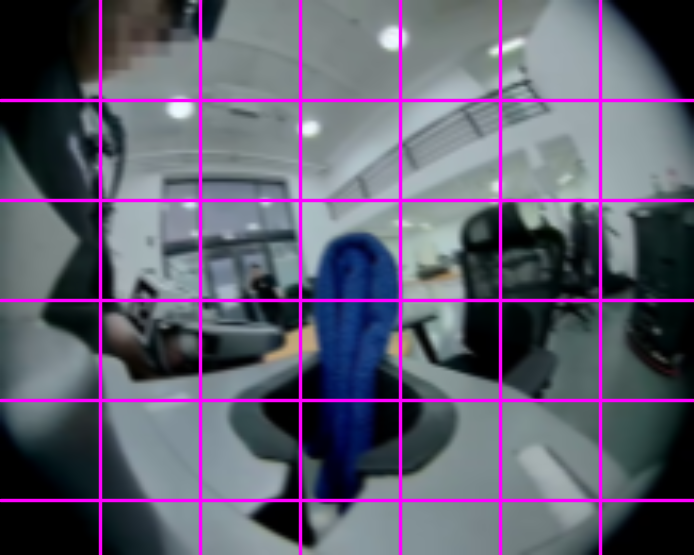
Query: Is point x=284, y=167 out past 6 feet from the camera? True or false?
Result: True
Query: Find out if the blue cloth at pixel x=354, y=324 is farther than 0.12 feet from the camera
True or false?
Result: True
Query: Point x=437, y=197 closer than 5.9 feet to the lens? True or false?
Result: False
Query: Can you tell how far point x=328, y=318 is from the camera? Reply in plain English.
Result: I'd estimate 0.3 feet.
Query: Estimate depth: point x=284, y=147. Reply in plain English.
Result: About 12.8 feet.
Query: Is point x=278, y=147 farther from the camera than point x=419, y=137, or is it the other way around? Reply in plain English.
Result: The farther one is point x=278, y=147.
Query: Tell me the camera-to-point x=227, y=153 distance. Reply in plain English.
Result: Roughly 10.0 feet.
